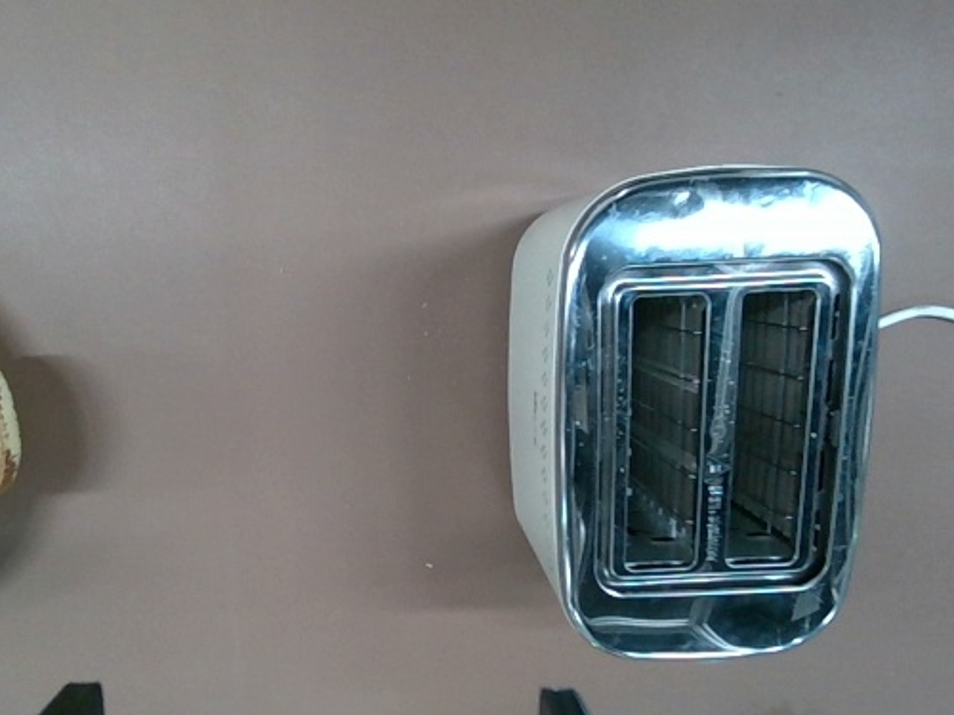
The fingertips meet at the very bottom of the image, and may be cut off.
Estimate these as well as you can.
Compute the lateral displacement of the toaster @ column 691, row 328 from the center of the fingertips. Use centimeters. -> 16.9 centimeters right or so.
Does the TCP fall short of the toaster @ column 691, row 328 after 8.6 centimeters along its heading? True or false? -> true
